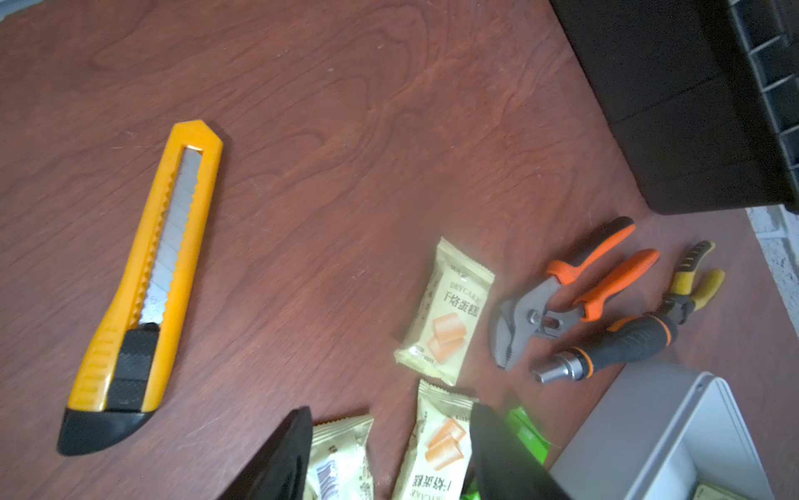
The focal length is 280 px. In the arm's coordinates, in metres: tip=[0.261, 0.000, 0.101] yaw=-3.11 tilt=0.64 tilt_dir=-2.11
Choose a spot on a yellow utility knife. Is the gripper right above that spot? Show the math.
Yellow utility knife: pixel (143, 282)
Where the gripper would land: (341, 348)
Gap right in the picture ~ -0.099 m
Gap up in the picture ~ 0.040 m
Picture right, in the arm's axes = (cos(yaw), sin(yaw)) = (cos(-3.11), sin(-3.11)) = (-1.000, -0.032)
Picture up, in the arm's axes = (-sin(yaw), cos(yaw)) = (0.032, -1.000)
Move = gap right * picture right + gap up * picture up = -0.099 * (-1.000, -0.032) + 0.040 * (0.032, -1.000) = (0.100, -0.037) m
Target = tip + move = (0.261, 0.000) + (0.100, -0.037) = (0.361, -0.037) m
Length of the move = sqrt(0.100**2 + (-0.037)**2) = 0.107 m
Lined up (within 0.02 m)? 0.107 >= 0.02, so no
